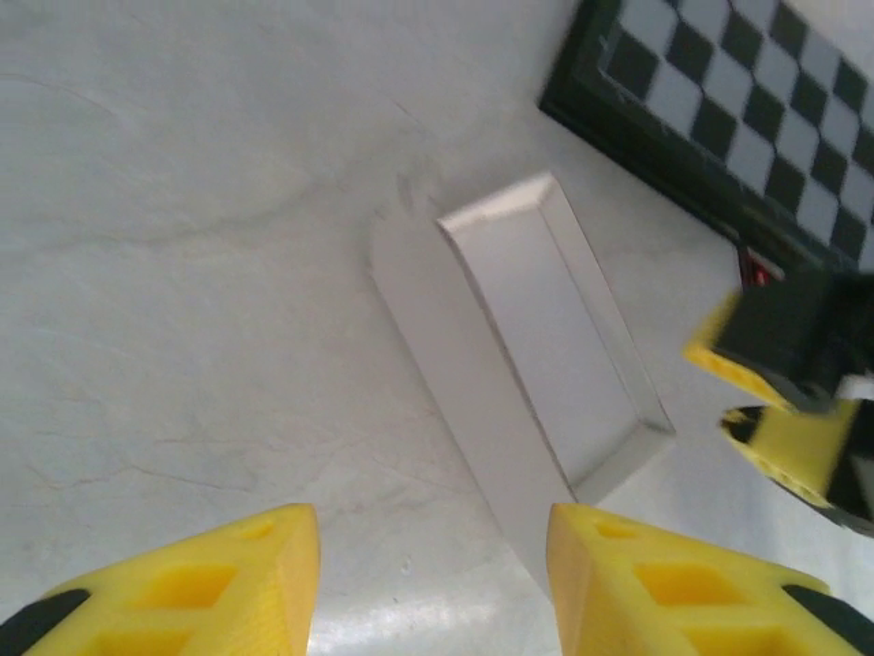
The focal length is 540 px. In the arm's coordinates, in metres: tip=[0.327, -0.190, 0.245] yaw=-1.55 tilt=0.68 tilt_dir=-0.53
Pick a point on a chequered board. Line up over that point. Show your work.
Chequered board: pixel (744, 96)
Going straight down, the gripper lands at: (272, 434)
Gap right in the picture ≈ 0.324 m
Gap up in the picture ≈ 0.238 m
Picture right, in the arm's axes = (cos(yaw), sin(yaw)) = (cos(-1.55), sin(-1.55)) = (0.021, -1.000)
Picture up, in the arm's axes = (-sin(yaw), cos(yaw)) = (1.000, 0.021)
Move = gap right · picture right + gap up · picture up = 0.324 · (0.021, -1.000) + 0.238 · (1.000, 0.021) = (0.245, -0.319) m
New position = tip + move = (0.327, -0.190) + (0.245, -0.319) = (0.572, -0.509) m
Length of the move = √(0.245² + (-0.319)²) = 0.402 m
Lined up already (within 0.02 m)? 0.402 ≥ 0.02, so no
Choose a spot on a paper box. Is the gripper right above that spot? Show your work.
Paper box: pixel (553, 342)
Going straight down, the gripper lands at: (272, 434)
Gap right in the picture ≈ 0.184 m
Gap up in the picture ≈ 0.056 m
Picture right, in the arm's axes = (cos(yaw), sin(yaw)) = (cos(-1.55), sin(-1.55)) = (0.021, -1.000)
Picture up, in the arm's axes = (-sin(yaw), cos(yaw)) = (1.000, 0.021)
Move = gap right · picture right + gap up · picture up = 0.184 · (0.021, -1.000) + 0.056 · (1.000, 0.021) = (0.060, -0.183) m
New position = tip + move = (0.327, -0.190) + (0.060, -0.183) = (0.387, -0.373) m
Length of the move = √(0.060² + (-0.183)²) = 0.193 m
Lined up (within 0.02 m)? 0.193 ≥ 0.02, so no
